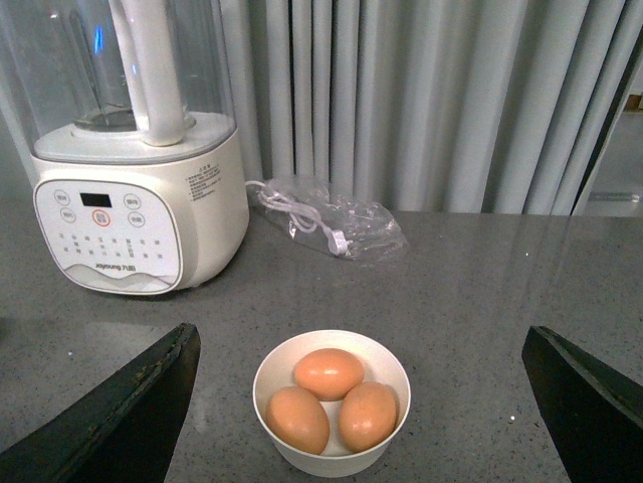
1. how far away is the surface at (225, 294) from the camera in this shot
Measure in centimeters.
47.2 centimeters.
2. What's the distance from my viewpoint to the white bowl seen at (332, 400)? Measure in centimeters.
32.2 centimeters.
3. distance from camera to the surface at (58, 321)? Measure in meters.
0.429 meters.
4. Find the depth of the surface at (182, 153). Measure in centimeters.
38.2 centimeters.
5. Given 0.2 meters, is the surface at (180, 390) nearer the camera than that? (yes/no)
Yes.
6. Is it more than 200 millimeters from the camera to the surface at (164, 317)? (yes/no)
Yes.
